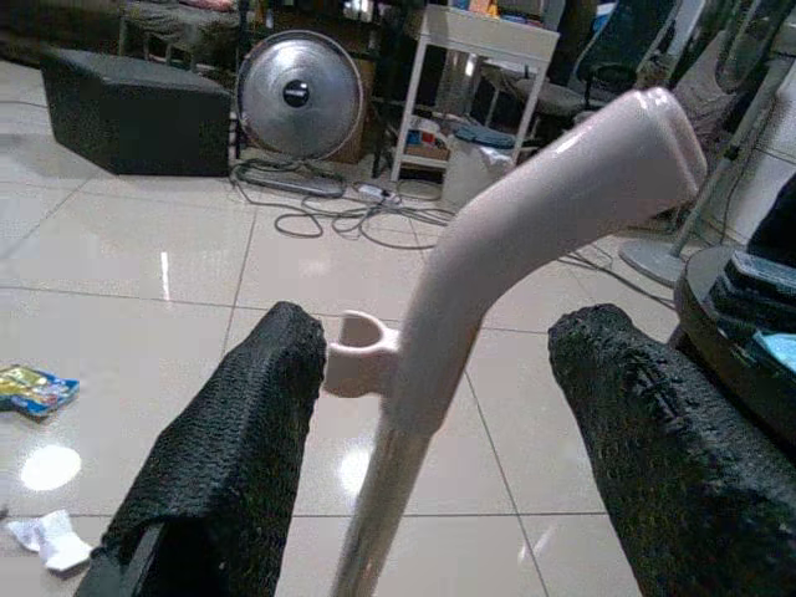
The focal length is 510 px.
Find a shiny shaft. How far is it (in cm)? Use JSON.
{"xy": [396, 460], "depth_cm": 14.2}
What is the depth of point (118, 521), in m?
0.058
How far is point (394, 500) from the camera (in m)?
0.152
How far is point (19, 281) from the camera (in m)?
1.100
